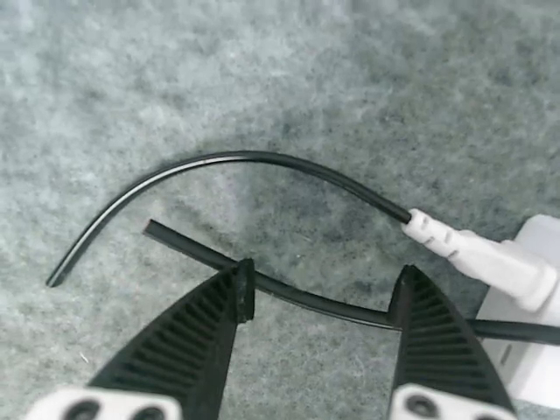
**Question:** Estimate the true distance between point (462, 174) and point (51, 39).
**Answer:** 12.1 centimeters

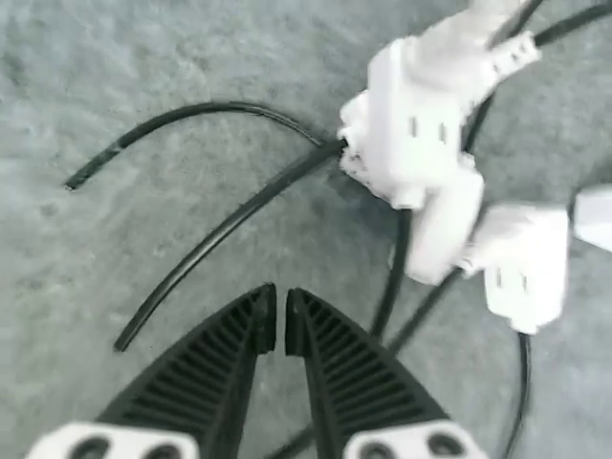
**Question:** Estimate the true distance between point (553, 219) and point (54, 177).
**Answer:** 20.3 centimeters

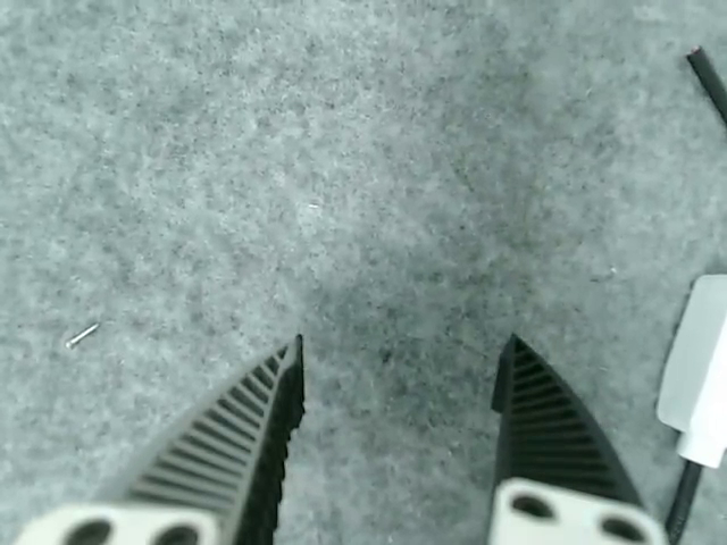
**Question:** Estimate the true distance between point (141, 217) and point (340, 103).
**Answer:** 6.7 centimeters

